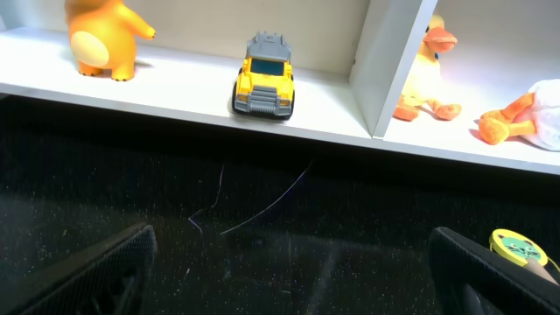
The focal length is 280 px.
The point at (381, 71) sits 296 mm from the camera.
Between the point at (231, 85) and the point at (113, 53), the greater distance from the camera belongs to the point at (231, 85).
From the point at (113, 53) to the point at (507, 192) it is 558 mm.
